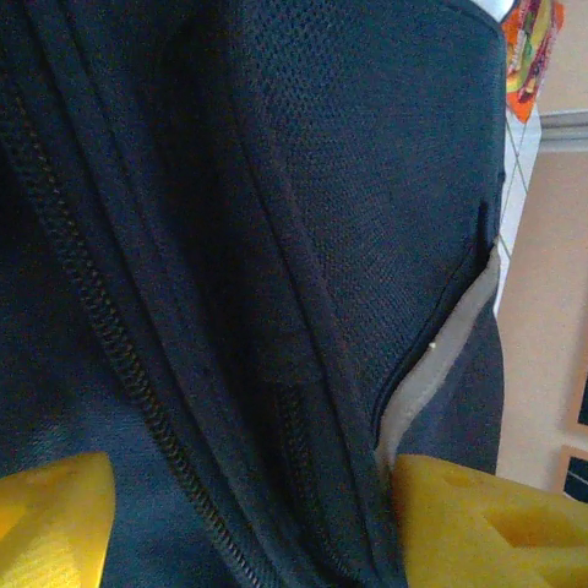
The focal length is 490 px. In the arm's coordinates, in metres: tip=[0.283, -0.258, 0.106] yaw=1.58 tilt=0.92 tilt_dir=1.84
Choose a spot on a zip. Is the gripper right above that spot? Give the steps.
Zip: pixel (139, 369)
Where the gripper would land: (247, 473)
Gap right in the picture ~ -0.024 m
Gap up in the picture ~ 0.028 m
Picture right, in the arm's axes = (cos(yaw), sin(yaw)) = (cos(1.58), sin(1.58)) = (-0.009, 1.000)
Picture up, in the arm's axes = (-sin(yaw), cos(yaw)) = (-1.000, -0.009)
Move = gap right * picture right + gap up * picture up = -0.024 * (-0.009, 1.000) + 0.028 * (-1.000, -0.009) = (-0.028, -0.024) m
Target = tip + move = (0.283, -0.258) + (-0.028, -0.024) = (0.255, -0.282) m
Length of the move = sqrt((-0.028)**2 + (-0.024)**2) = 0.037 m
Lined up (within 0.02 m)? 0.037 >= 0.02, so no
